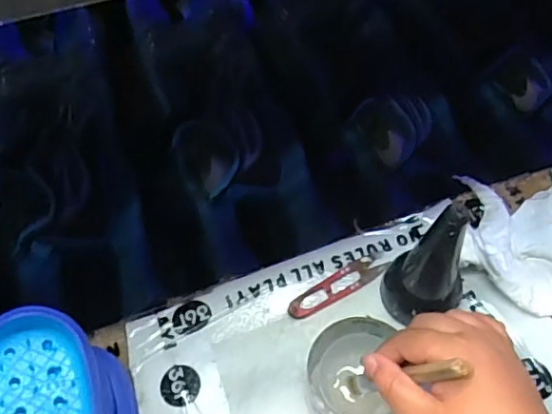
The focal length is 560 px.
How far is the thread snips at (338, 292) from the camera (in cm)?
50.0
